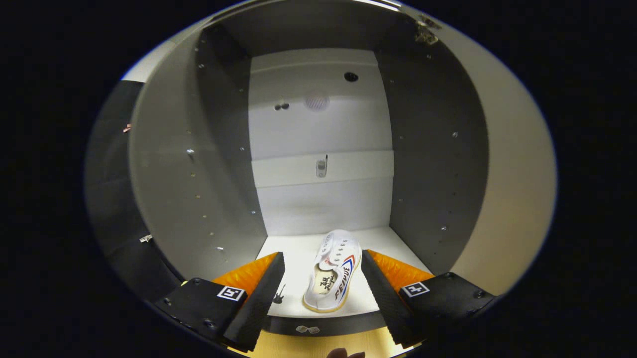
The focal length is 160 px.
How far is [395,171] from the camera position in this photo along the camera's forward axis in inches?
14.45

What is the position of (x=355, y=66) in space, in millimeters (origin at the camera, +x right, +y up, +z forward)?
(85, 351, 303)

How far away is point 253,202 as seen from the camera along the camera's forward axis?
34.1 centimetres

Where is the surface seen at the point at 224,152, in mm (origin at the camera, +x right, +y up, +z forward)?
(-160, 61, 226)

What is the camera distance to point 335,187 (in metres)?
0.379

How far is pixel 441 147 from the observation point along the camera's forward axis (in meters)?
0.191

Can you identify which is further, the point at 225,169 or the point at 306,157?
the point at 306,157

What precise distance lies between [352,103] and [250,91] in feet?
0.818

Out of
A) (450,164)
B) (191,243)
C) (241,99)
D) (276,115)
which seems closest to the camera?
(191,243)

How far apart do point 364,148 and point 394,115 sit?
0.391 ft

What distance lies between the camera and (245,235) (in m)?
0.271

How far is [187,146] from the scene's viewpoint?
13.5 centimetres

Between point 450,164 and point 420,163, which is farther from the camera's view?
point 420,163

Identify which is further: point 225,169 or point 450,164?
point 225,169

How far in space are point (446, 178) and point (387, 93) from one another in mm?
278

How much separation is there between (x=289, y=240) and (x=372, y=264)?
0.976 ft

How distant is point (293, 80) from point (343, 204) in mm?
371

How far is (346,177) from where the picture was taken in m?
0.374

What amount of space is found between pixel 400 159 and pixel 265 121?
32.2 centimetres

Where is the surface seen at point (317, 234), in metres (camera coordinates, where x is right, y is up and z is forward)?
(-0.012, -0.144, 0.396)

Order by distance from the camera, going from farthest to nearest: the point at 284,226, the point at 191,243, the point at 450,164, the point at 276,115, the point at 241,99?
1. the point at 284,226
2. the point at 276,115
3. the point at 241,99
4. the point at 450,164
5. the point at 191,243

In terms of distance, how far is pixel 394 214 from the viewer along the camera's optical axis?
38.3 cm

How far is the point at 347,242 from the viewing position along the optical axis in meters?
0.330
